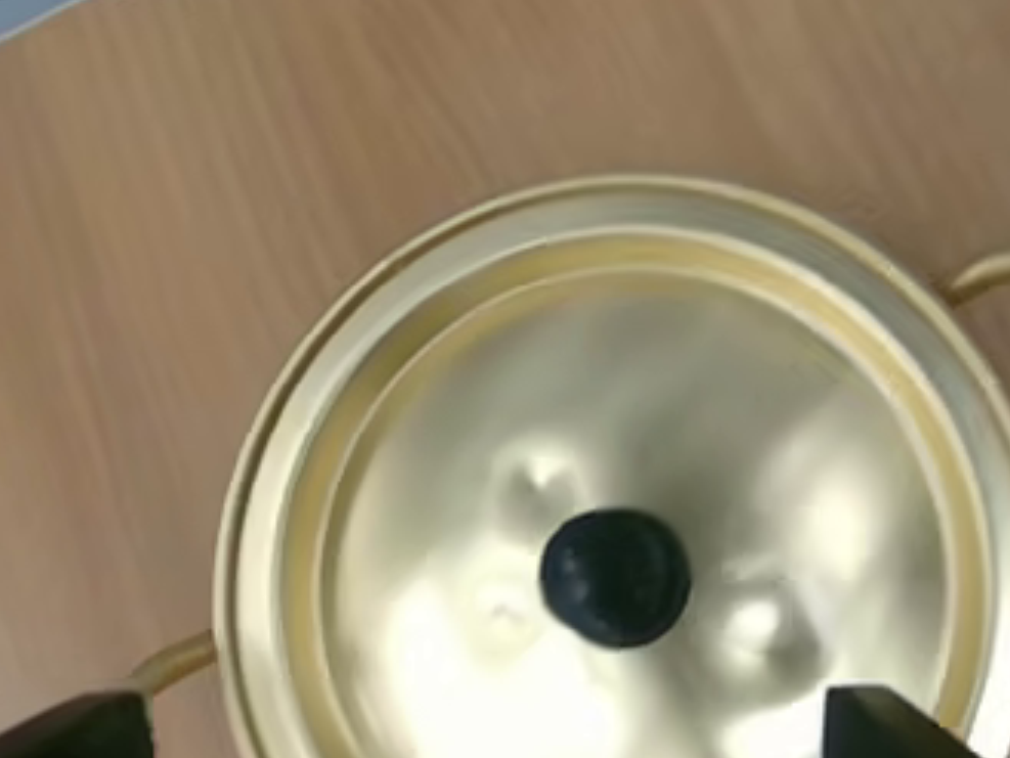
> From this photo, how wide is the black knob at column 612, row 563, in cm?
It measures about 2.9 centimeters.
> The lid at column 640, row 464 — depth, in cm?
25.4 centimeters, roughly.
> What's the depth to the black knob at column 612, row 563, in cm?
Estimated at 21.9 centimeters.
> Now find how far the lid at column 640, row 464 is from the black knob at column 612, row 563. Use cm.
It comes to 3.9 centimeters.
